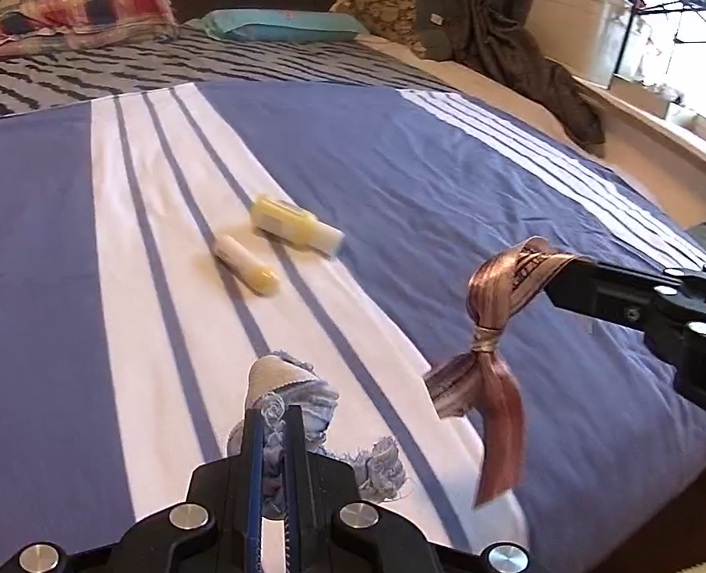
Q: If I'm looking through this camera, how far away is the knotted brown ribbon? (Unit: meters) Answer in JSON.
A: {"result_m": 0.176}
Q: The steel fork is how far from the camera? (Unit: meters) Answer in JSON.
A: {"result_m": null}
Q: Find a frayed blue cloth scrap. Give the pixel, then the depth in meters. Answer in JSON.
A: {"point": [286, 396], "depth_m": 0.131}
